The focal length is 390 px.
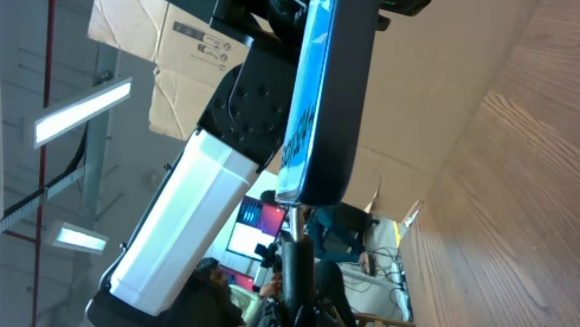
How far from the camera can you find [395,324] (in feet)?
8.063

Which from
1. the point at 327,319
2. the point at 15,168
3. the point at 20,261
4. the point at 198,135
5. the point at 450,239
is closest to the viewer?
the point at 327,319

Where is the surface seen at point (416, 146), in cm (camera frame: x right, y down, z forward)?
(27.8, -3.7, 83.4)

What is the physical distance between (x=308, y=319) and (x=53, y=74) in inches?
163.28

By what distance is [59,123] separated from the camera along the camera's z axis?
284.6 cm

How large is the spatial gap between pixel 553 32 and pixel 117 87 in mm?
3382

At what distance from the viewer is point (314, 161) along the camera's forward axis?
6.8 centimetres

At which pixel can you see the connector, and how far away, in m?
(294, 261), 0.091 m

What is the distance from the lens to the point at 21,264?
4.038 m

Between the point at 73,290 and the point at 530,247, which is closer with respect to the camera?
the point at 530,247

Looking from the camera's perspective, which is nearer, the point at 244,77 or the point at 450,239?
the point at 244,77

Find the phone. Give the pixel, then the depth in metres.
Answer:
(319,84), 0.071 metres

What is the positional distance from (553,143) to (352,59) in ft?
1.885

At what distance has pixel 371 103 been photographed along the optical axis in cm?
80.8

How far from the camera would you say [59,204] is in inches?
159.45

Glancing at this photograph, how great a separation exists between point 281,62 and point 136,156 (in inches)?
175.72

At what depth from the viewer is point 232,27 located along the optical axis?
0.827 feet

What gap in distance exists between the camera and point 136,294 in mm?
321

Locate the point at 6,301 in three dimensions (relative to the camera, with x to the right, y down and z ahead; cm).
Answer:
(-290.2, 141.8, 400.6)
